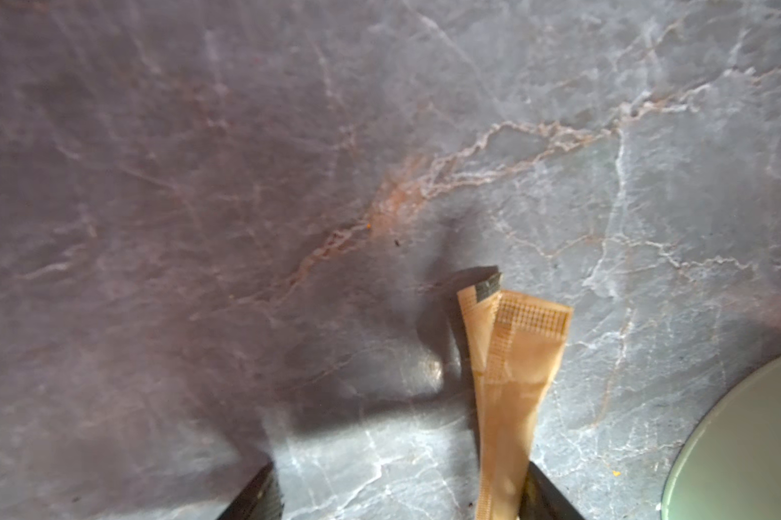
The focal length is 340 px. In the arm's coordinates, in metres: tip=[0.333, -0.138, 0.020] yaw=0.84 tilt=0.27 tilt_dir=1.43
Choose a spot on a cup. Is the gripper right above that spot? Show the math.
Cup: at (777, 469)
Spot straight below the gripper: (391, 456)
Offset right in the image ≈ 0.125 m
Offset up in the image ≈ -0.011 m
Image right, in the arm's axes = (cos(yaw), sin(yaw)) = (cos(0.84), sin(0.84)) = (0.667, 0.745)
Image up, in the arm's axes = (-sin(yaw), cos(yaw)) = (-0.745, 0.667)
Move = offset right * image right + offset up * image up = 0.125 * (0.667, 0.745) + (-0.011) * (-0.745, 0.667) = (0.092, 0.086) m
Goal = tip + move = (0.333, -0.138) + (0.092, 0.086) = (0.425, -0.052) m
Distance to move = sqrt(0.092^2 + 0.086^2) = 0.126 m
Lined up (within 0.02 m)? 0.126 >= 0.02, so no
